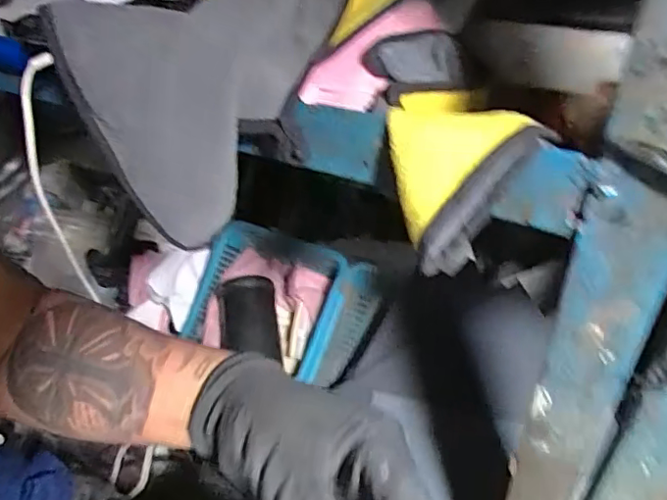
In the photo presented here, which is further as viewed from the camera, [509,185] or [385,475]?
[509,185]

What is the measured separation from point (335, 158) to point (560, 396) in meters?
0.210

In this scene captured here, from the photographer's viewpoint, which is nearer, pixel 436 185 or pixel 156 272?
pixel 436 185

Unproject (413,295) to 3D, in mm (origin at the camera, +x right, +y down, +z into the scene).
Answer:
(108, 62, 751)

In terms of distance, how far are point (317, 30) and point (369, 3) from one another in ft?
0.174

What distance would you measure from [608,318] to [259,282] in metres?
0.559

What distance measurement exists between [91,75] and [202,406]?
219mm

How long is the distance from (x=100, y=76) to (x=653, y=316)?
352 millimetres

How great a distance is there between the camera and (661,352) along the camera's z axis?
0.976ft

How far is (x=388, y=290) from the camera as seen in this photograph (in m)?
0.766

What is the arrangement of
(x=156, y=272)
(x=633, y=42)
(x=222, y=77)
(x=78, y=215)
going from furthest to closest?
(x=78, y=215) > (x=156, y=272) > (x=222, y=77) > (x=633, y=42)

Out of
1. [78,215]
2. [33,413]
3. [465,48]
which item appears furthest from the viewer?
[78,215]

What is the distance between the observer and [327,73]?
374 mm

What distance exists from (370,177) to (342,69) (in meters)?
0.094

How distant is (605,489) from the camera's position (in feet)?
1.282

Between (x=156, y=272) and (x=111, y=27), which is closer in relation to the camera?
(x=111, y=27)

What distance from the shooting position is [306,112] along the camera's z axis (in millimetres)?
316

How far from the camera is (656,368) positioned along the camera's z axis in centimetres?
30.0

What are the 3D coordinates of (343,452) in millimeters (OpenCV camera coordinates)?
(5, 91, 248)

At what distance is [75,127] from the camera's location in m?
1.004

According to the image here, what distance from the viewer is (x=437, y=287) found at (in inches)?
28.86

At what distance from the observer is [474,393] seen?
27.87 inches

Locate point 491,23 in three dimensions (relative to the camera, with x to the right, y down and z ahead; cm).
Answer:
(12.1, -17.3, 42.4)
